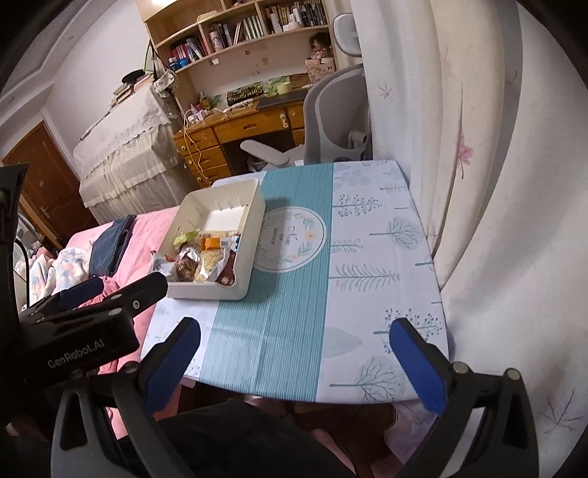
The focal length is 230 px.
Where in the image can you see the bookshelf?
[235,33]

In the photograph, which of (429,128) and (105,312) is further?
(429,128)

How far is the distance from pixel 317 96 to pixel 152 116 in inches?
55.97

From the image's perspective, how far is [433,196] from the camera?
36.5 centimetres

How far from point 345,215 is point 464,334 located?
15.02 inches

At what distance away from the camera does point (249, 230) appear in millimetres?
488

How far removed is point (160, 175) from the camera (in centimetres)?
141.4

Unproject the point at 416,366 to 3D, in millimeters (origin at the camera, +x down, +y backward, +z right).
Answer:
(51, -81, 55)

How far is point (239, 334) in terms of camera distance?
413mm

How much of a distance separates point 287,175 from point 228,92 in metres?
1.260

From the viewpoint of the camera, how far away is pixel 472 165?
0.192 meters

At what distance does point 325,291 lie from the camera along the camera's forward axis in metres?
0.433

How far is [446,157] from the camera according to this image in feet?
0.869

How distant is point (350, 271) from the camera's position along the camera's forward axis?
447 millimetres

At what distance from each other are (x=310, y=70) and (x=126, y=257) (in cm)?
162.6

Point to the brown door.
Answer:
[40,176]

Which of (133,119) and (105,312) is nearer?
(105,312)

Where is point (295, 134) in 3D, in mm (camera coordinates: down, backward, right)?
(-731, -1241, 4)

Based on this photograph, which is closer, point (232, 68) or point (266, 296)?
point (266, 296)
